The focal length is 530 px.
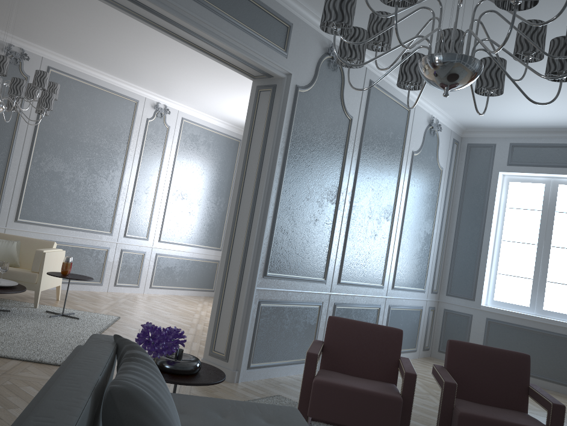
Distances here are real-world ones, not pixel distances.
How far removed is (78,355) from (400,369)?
2.18 metres

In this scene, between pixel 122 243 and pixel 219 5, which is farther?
pixel 122 243

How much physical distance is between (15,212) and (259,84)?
11.9 ft

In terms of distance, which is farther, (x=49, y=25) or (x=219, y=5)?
(x=49, y=25)

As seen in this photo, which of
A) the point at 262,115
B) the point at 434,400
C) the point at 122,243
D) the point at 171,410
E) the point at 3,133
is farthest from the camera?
the point at 122,243

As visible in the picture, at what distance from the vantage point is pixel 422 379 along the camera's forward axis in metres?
4.97

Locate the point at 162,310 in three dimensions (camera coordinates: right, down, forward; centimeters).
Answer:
(-144, 115, 638)

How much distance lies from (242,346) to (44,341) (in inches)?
57.6

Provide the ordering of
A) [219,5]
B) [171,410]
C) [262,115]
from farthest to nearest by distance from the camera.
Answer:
[262,115] > [219,5] > [171,410]

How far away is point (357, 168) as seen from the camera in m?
4.70

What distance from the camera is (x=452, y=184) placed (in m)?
6.40

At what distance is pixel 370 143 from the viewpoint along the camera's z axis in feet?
15.9

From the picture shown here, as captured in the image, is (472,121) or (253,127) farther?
(472,121)

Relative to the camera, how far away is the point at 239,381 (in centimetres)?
376

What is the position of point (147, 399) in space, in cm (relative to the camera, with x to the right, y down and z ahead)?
(-27, 36, 105)

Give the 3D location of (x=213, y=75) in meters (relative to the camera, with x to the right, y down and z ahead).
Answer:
(-0.79, -1.55, 5.96)

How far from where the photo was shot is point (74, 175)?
6539 mm

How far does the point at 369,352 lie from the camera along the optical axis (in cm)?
313

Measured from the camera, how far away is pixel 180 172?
7820 millimetres

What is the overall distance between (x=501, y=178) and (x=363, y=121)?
2.43 metres

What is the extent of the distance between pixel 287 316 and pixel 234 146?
495 cm

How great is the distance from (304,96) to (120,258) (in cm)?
419

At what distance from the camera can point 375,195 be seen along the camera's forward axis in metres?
5.01
